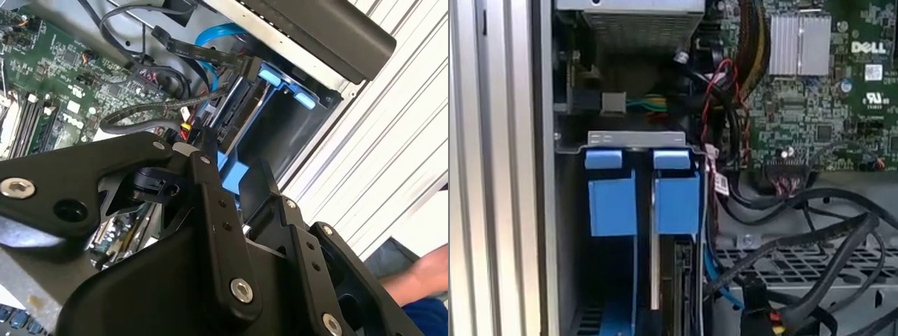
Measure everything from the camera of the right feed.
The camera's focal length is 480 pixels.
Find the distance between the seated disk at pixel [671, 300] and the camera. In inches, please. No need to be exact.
It's 9 in away.
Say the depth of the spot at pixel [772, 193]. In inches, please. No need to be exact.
Depth: 14 in.
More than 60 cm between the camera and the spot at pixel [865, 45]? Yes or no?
no
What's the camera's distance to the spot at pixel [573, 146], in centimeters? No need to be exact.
The camera is 22 cm from the spot at pixel [573, 146].
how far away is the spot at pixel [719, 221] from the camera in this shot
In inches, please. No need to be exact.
Looks like 15 in.
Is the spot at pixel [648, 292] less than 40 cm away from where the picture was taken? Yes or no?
yes
